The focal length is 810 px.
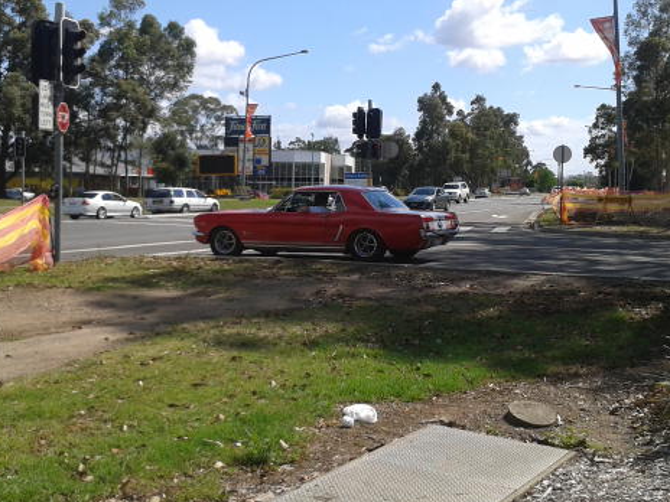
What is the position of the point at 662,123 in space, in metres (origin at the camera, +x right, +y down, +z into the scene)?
(20.46, -8.00, 50.69)

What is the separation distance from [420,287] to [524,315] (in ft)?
7.81

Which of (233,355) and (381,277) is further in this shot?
(381,277)

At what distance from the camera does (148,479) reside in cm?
429

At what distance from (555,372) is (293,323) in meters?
2.92

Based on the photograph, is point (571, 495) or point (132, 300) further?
point (132, 300)

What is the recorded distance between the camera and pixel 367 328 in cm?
848

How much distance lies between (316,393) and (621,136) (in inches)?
989

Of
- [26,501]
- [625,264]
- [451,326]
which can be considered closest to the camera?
[26,501]

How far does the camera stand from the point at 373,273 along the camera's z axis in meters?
12.9

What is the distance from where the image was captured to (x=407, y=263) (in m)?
14.8

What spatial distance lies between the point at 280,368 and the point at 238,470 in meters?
2.19

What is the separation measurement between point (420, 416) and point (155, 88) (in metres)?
65.5

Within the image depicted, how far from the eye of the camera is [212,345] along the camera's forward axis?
7.55 meters

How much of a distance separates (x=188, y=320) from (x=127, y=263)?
5.85m

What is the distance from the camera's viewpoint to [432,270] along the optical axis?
43.9 feet

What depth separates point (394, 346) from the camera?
772 cm

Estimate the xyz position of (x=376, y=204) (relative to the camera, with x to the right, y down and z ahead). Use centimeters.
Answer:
(77, -89, 1523)

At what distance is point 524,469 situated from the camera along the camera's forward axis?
4535mm

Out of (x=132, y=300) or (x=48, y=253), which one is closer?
(x=132, y=300)

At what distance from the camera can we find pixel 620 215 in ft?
113

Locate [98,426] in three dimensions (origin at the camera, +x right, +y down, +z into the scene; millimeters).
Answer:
(-1486, 1104, 5084)

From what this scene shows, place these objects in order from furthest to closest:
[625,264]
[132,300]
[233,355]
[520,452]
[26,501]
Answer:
[625,264] > [132,300] > [233,355] > [520,452] > [26,501]
